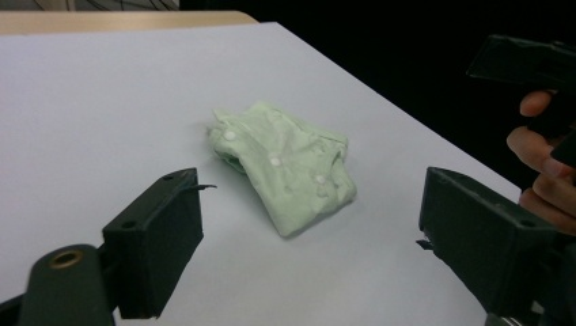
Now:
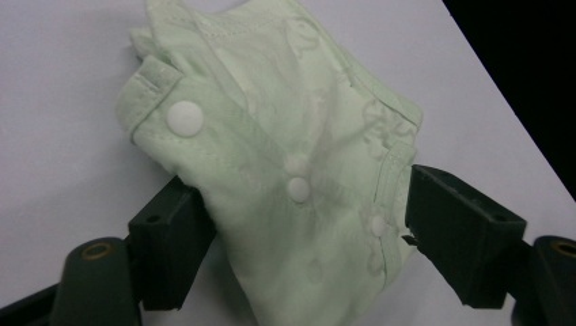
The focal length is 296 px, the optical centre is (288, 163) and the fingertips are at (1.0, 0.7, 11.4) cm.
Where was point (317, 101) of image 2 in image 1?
[282, 135]
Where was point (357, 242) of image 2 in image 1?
[309, 184]
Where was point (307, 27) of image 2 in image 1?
[276, 112]
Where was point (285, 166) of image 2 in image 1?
[269, 154]
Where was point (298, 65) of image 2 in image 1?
[272, 124]
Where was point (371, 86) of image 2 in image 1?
[313, 129]
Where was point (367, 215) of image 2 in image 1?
[313, 174]
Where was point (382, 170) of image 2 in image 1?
[322, 160]
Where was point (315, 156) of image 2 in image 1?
[283, 152]
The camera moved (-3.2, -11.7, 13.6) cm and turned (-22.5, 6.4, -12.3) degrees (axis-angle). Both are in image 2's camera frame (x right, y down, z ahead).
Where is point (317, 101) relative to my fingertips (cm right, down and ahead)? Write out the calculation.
In image 1: (282, 135)
Lens distortion: small
Corrected for the turn = (282, 135) rotated by (22.5, -6.4, 12.3) degrees = (266, 2)
Shift in y = 2 - 101 = -99 px
Pixels from centre = 2 - 163 = -161 px
Depth = (focal length * move down - pixels from centre * move ahead) / shift = (296 * (-11.7) - (-161) * 13.6) / (-99) = (-3463.2 - (-2189.6)) / (-99) = -1273.6 / (-99) = 12.9 cm
Right of the camera = (x - centre x) * depth / focal length = (317 - 288) * 12.9 / 296 = 1.3 cm
Down from the camera = (y - centre y) * depth / focal length = (101 - 163) * 12.9 / 296 = -2.7 cm
Offset = (right, down, depth) - fingertips = (1.3, -2.7, 12.9) - (1.0, 0.7, 11.4) = (0.3, -3.4, 1.5) cm
Is that point where the fingertips would close? no
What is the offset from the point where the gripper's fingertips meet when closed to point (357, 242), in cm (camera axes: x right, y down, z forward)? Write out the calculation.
In image 1: (309, 184)
Lens distortion: small
Corrected for the turn = (309, 184) rotated by (22.5, -6.4, 12.3) degrees = (284, 66)
Shift in y = 66 - 242 = -176 px
Pixels from centre = 66 - 163 = -97 px
Depth = (focal length * move down - pixels from centre * move ahead) / shift = (296 * (-11.7) - (-97) * 13.6) / (-176) = (-3463.2 - (-1319.2)) / (-176) = -2144 / (-176) = 12.2 cm
Right of the camera = (x - centre x) * depth / focal length = (357 - 288) * 12.2 / 296 = 2.8 cm
Down from the camera = (y - centre y) * depth / focal length = (242 - 163) * 12.2 / 296 = 3.3 cm
Offset = (right, down, depth) - fingertips = (2.8, 3.3, 12.2) - (1.0, 0.7, 11.4) = (1.8, 2.6, 0.8) cm
Is that point where the fingertips would close? no
